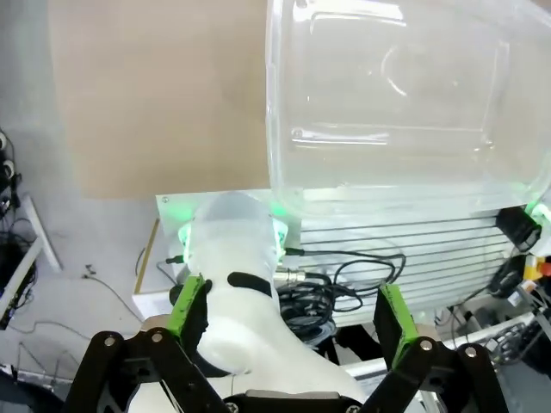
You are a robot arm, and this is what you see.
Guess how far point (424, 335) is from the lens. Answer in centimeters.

9.8 cm.

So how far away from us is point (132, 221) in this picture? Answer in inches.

52.7 in.

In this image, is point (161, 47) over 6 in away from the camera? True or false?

True.

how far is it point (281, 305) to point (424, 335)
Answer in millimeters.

558 mm.

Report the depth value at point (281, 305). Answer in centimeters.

63.4 cm.

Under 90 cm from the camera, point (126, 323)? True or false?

False.

